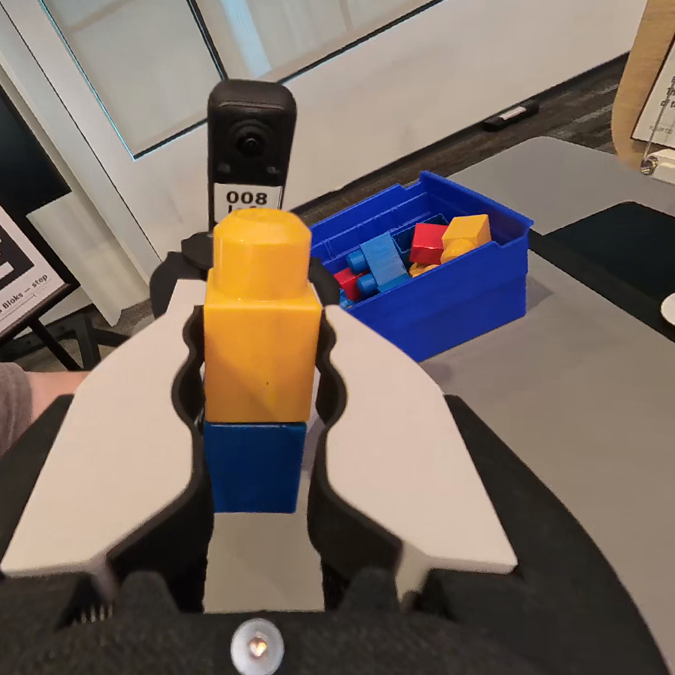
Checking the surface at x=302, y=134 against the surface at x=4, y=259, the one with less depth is the surface at x=4, y=259.
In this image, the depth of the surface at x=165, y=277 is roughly 9 in.
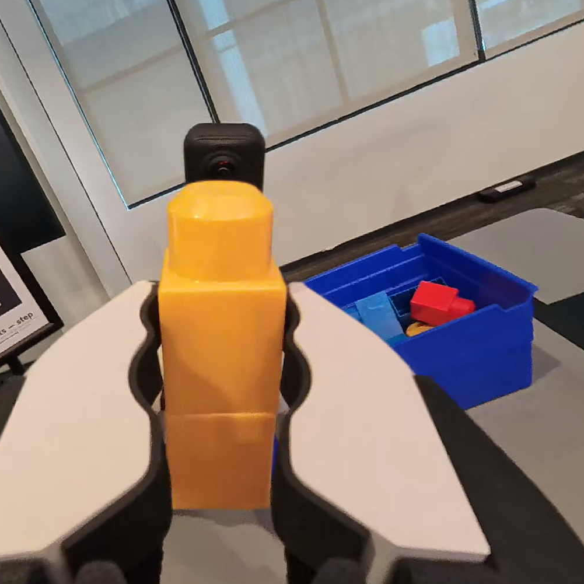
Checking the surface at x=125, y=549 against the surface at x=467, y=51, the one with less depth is the surface at x=125, y=549.
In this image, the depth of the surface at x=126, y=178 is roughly 112 in.
